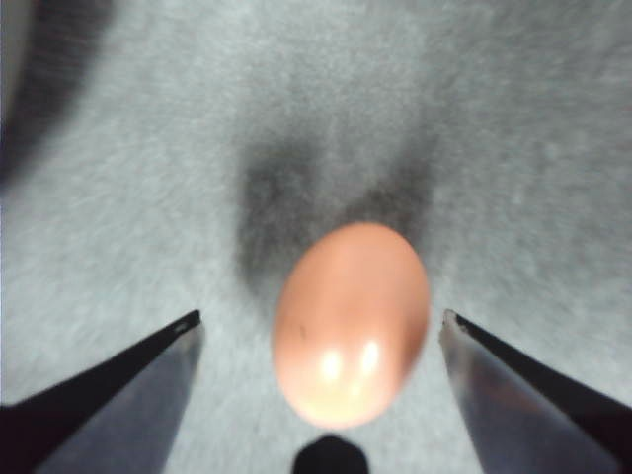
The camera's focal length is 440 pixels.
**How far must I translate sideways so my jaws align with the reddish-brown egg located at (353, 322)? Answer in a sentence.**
Relative to the jaws, the side-to-side position of the reddish-brown egg located at (353, 322) is 0.7 cm right.

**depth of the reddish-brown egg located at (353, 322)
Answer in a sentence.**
Along the camera's viewing axis, the reddish-brown egg located at (353, 322) is 10.9 cm out.

